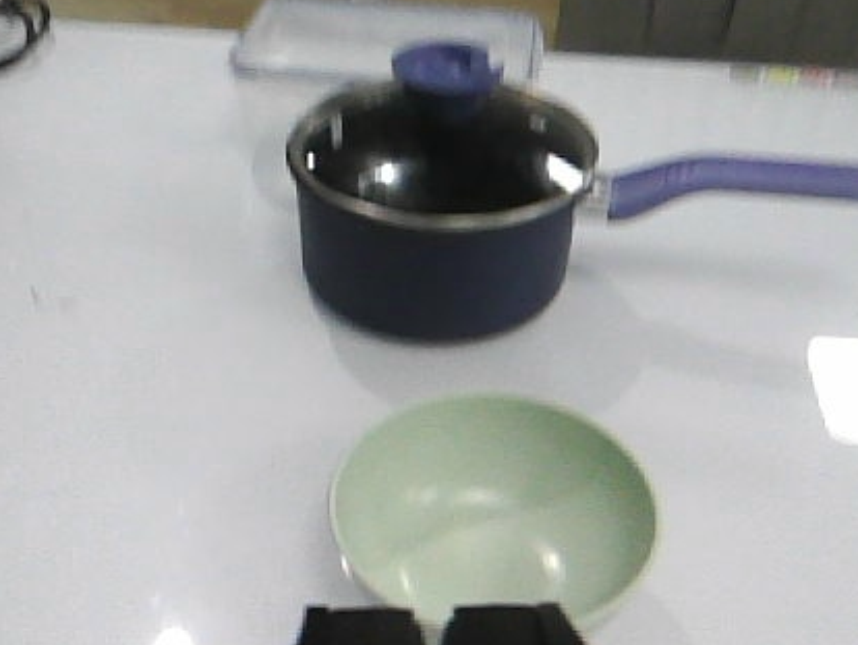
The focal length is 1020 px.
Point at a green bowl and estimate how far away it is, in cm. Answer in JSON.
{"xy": [469, 498], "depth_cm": 47.8}
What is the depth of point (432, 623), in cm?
40.3
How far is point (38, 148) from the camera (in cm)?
71.5
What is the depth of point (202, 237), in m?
0.644
